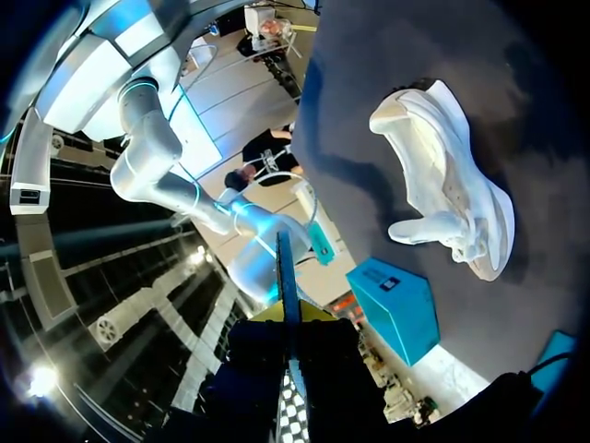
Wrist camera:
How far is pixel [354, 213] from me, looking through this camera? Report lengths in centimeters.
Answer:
around 71.3 centimeters
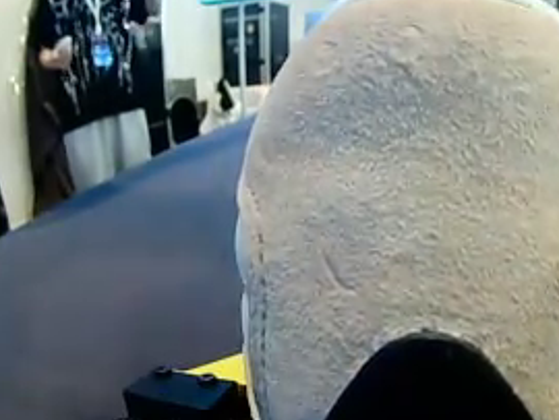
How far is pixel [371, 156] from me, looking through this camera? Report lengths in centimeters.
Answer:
around 6.8 centimeters
